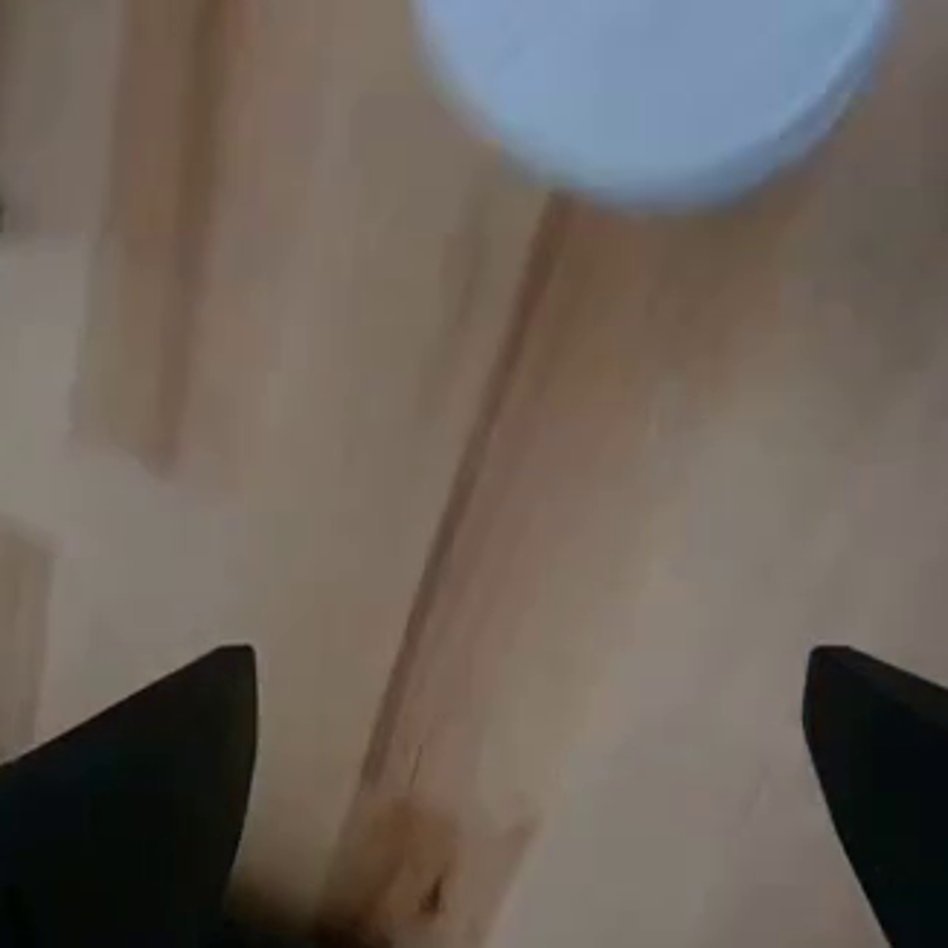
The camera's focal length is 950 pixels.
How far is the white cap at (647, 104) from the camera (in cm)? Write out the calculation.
Physical size ≈ 3.7 cm
Opposite edges: (460, 104), (844, 104)
Apparent size = 844 − 460 = 384 px
Distance = focal length × physical size ÷ apparent size = 950 × 3.7 ÷ 384 = 9.2 cm
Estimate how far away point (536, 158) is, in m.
0.093
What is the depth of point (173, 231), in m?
0.205
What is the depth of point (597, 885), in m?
0.247
